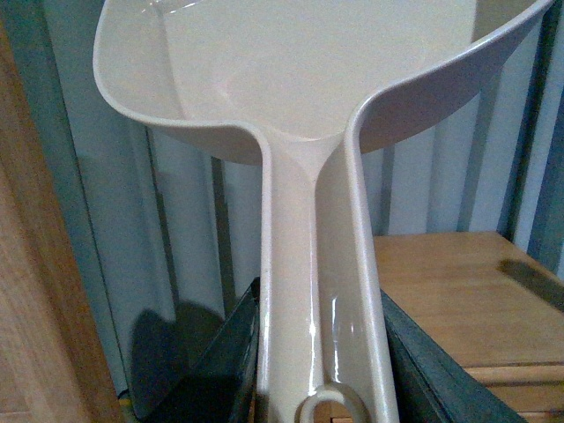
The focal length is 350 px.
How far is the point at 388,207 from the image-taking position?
0.814 m

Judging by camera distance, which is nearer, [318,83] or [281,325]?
[281,325]

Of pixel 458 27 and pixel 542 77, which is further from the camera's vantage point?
pixel 542 77

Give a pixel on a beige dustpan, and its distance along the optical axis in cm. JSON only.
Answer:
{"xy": [308, 79], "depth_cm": 18.9}

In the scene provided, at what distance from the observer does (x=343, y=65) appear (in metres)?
0.184

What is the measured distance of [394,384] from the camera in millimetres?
71

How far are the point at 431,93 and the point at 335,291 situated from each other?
0.205 ft

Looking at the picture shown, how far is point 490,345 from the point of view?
0.491 metres

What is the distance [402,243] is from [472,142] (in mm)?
269

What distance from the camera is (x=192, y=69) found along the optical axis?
0.707 feet

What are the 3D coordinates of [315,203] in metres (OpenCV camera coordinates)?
(0.011, -0.004, 0.111)

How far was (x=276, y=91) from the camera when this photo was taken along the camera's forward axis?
0.193m

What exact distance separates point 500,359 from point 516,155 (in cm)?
48.5

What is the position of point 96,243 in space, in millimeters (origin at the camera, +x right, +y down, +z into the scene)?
(-406, 60, 767)

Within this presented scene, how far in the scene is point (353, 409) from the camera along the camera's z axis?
71mm

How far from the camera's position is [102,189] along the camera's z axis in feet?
2.378

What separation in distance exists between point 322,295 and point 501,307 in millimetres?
594
